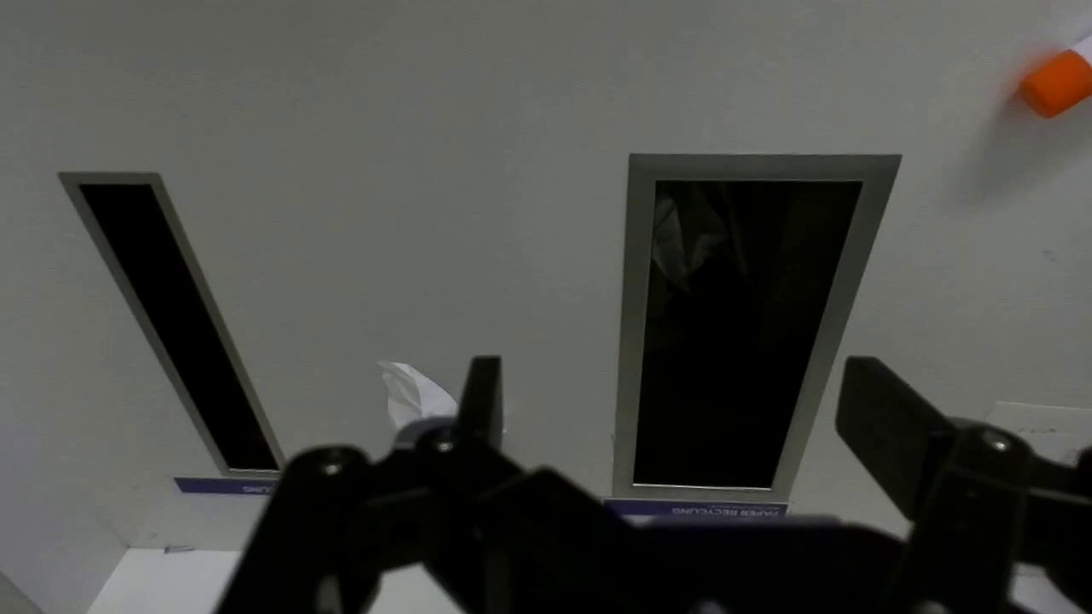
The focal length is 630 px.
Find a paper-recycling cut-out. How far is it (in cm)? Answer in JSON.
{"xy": [734, 342], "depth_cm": 46.9}
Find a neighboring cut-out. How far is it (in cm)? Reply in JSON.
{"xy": [175, 316], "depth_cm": 48.4}
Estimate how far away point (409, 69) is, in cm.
35.6
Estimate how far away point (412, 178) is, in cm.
39.9
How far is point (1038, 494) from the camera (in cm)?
10.9
